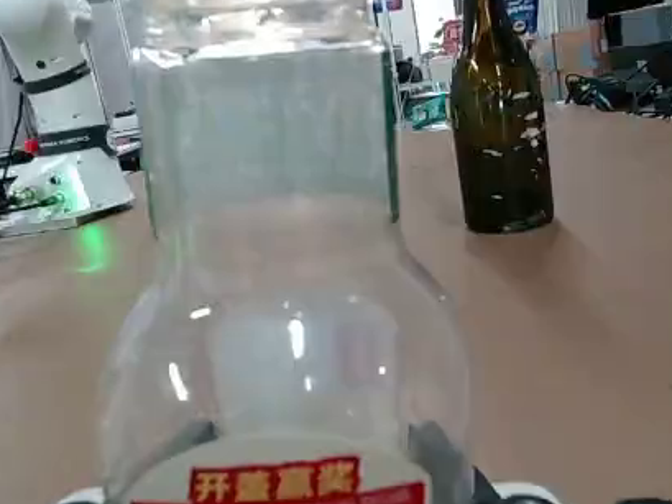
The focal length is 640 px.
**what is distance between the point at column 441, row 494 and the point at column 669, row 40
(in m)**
Best guess: 1.586m.

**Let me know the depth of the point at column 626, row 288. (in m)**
Approximately 0.422m.

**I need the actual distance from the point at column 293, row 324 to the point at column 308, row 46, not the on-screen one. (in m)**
It comes to 0.046m.

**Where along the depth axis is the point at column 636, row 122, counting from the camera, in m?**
I'd say 1.075m.

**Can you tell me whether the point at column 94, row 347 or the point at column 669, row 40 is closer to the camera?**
That's the point at column 94, row 347.

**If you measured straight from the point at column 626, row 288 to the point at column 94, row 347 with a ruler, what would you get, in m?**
I get 0.387m.

